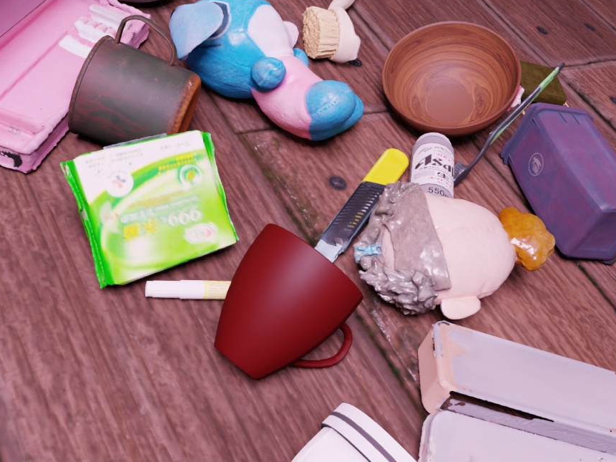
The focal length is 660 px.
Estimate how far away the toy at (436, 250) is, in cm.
55.7
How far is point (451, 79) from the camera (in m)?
0.693
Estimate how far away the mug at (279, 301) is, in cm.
46.3
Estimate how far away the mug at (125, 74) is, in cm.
53.5
